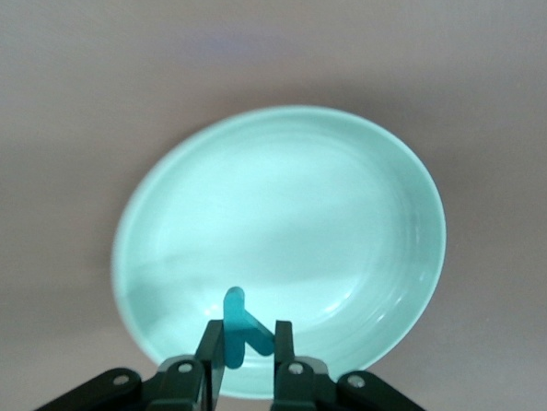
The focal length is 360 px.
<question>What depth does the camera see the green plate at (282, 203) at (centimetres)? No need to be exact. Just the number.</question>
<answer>22</answer>
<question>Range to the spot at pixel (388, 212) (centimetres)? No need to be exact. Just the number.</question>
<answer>23</answer>
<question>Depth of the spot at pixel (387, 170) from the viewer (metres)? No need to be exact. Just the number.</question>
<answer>0.21</answer>
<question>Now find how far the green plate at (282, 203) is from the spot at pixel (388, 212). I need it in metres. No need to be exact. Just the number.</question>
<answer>0.07</answer>
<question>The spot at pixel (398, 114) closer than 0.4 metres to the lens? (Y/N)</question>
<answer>Y</answer>
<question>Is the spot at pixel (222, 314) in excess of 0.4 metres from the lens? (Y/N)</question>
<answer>N</answer>
